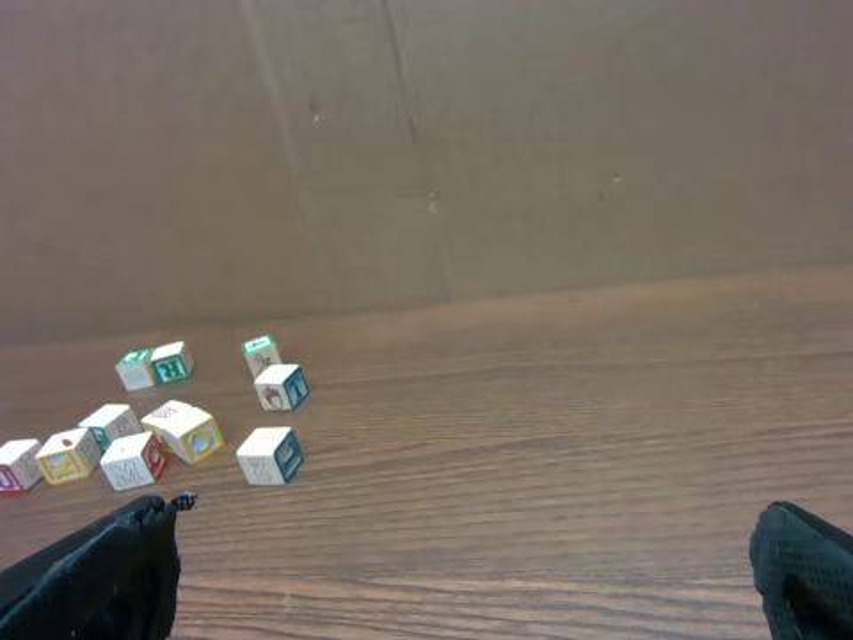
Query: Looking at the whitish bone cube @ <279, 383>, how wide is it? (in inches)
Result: Somewhere near 1.5 inches.
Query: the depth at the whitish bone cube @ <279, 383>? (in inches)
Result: Maybe 19.4 inches.
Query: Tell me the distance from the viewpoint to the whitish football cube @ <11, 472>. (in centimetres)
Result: Roughly 45.3 centimetres.
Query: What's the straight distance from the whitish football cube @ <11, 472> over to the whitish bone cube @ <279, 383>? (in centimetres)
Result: Somewhere around 21.6 centimetres.
